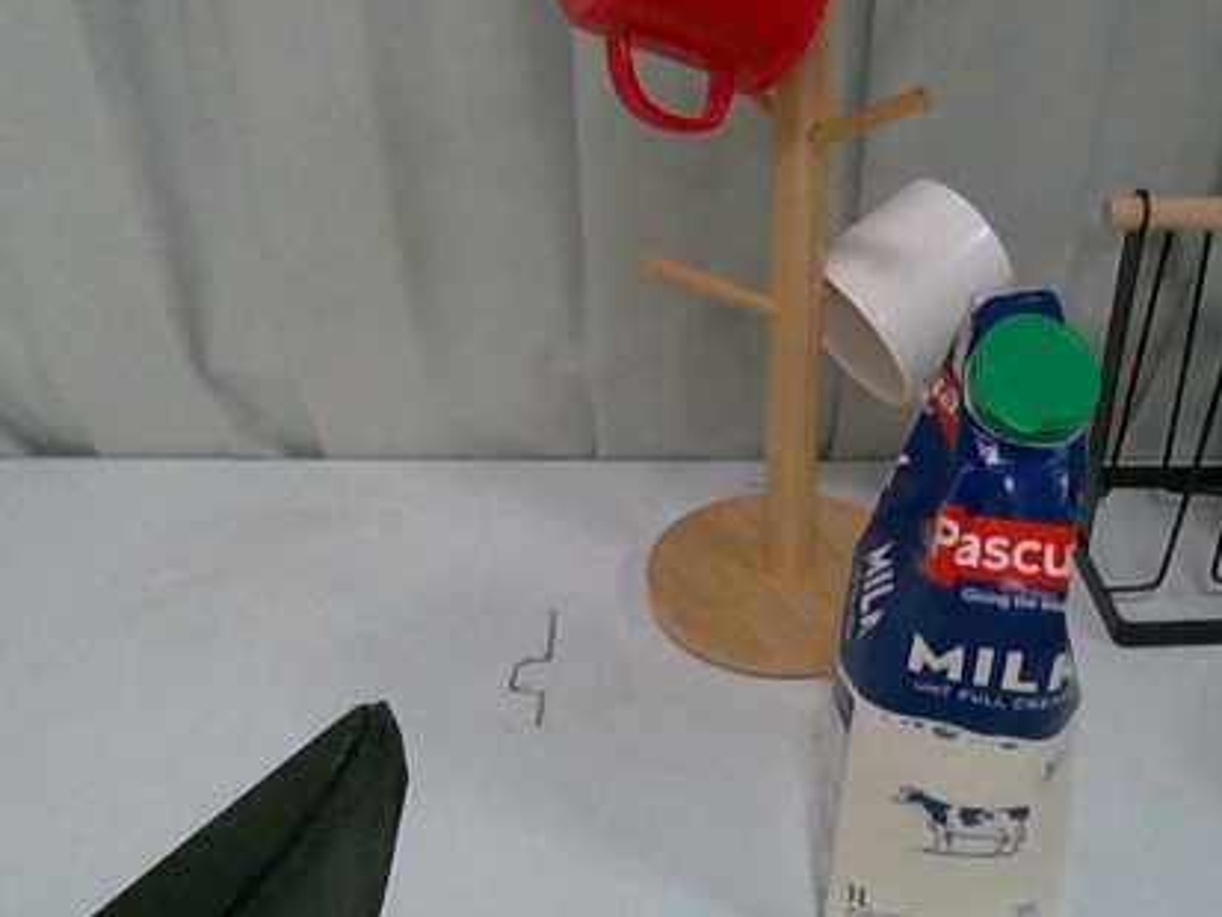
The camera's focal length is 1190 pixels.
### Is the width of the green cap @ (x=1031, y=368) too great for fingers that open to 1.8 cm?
yes

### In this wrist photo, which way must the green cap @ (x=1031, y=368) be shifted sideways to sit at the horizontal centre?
left

